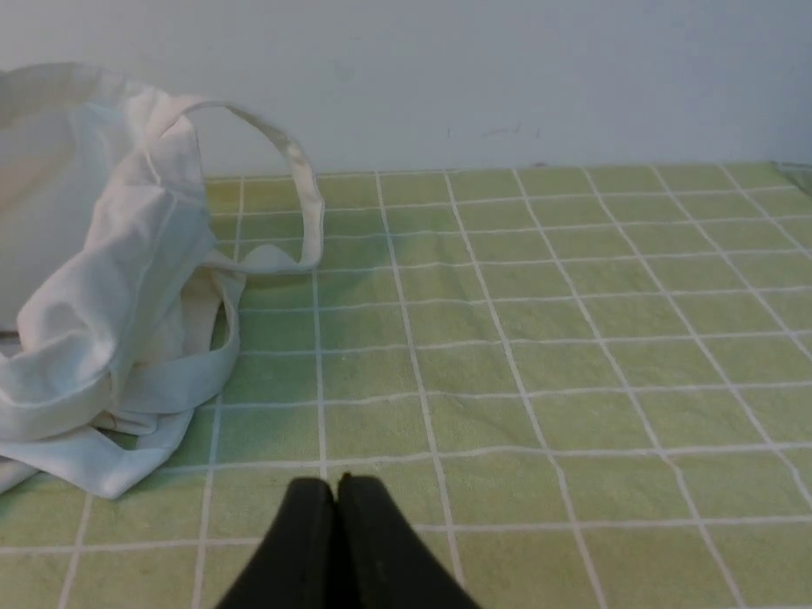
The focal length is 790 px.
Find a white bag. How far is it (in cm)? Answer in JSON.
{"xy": [9, 292], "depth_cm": 37.7}
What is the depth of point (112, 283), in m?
0.30
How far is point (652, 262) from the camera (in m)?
0.49
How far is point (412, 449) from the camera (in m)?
0.35
